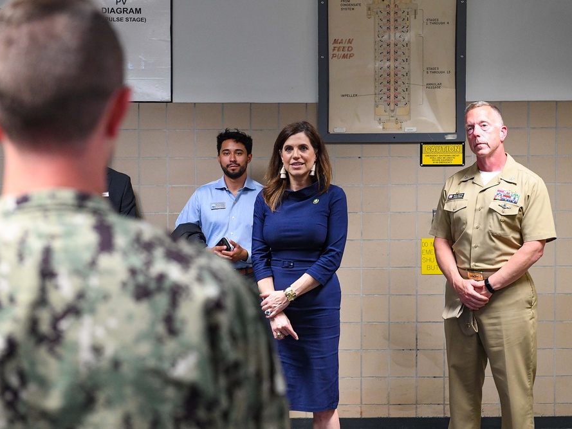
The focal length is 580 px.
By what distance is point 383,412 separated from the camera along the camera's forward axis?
142 inches

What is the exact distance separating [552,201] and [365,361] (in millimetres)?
1546

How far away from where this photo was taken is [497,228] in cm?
268

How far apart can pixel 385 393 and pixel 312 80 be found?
2016 mm

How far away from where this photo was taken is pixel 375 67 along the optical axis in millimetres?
3591

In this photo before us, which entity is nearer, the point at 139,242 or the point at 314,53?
the point at 139,242

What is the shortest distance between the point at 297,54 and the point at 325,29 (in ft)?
0.75

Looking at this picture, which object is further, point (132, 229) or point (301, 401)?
point (301, 401)

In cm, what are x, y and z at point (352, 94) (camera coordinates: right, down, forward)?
(42, -75, 360)

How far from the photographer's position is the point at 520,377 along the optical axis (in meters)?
2.64

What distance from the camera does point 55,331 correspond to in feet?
1.91

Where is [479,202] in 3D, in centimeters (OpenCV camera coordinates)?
(92, -5, 274)

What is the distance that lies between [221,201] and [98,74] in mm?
2700

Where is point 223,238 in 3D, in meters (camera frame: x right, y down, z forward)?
(-0.33, 0.13, 3.09)

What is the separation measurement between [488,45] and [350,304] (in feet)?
6.03

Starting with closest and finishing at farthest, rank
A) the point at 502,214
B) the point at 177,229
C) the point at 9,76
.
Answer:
the point at 9,76 → the point at 502,214 → the point at 177,229

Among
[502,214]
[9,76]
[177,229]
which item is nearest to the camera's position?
[9,76]

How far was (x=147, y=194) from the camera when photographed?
3603 mm

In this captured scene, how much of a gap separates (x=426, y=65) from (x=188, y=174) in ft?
5.34

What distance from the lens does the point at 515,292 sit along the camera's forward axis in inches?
105

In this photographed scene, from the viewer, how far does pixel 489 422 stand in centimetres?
358

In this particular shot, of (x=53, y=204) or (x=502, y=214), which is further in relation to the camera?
(x=502, y=214)

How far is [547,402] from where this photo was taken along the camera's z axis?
3606mm
